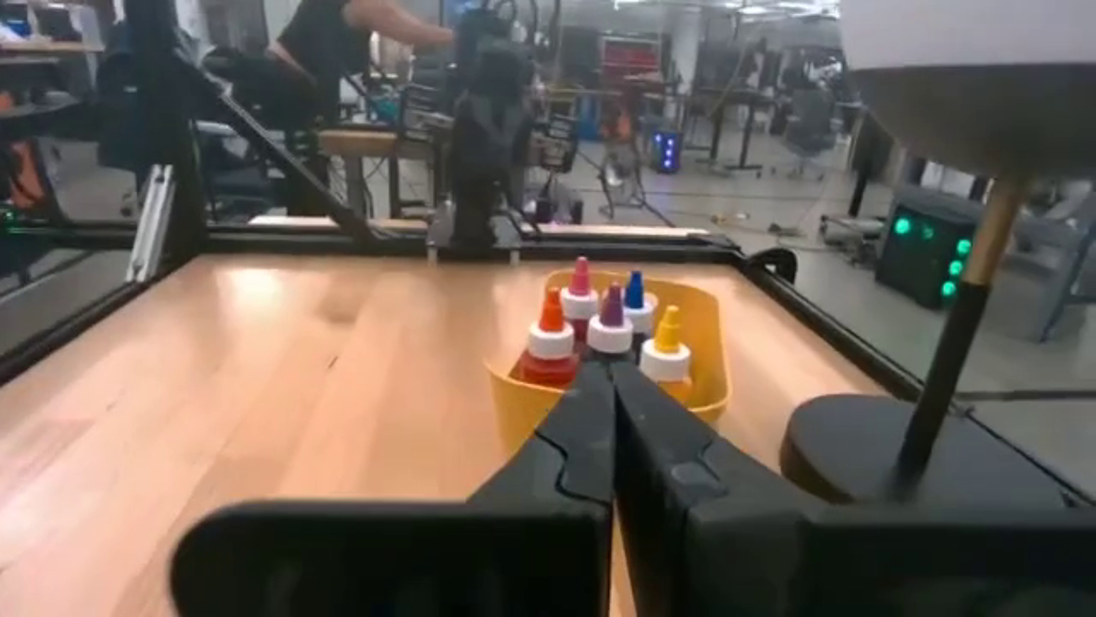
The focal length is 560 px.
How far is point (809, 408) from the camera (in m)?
0.400
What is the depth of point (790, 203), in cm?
457.4
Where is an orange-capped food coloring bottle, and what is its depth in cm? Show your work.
Location: (550, 359)
Edges: (529, 330), (574, 345)
Size in pixels = sqrt((574 - 529)^2 + (345 - 330)^2) = 47 px
Real size ≈ 2.9 cm
Distance = focal length * real size / size in pixels = 560 * 2.9 / 47 = 34.6 cm
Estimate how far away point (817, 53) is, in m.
4.526
